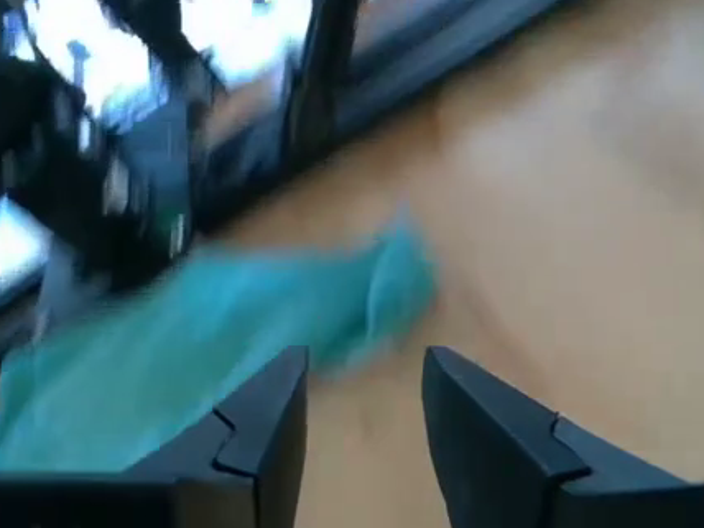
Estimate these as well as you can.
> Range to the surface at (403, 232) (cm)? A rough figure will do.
Roughly 25 centimeters from the viewpoint.
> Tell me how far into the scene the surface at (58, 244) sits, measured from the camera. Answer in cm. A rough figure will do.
Depth: 30 centimeters.
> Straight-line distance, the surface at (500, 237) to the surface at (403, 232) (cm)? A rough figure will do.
Around 4 centimeters, point to point.
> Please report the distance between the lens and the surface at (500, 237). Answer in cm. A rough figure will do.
It's about 22 centimeters away.
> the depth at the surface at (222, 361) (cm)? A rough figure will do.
That's 25 centimeters.
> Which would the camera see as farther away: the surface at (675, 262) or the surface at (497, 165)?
Looks like the surface at (497, 165).
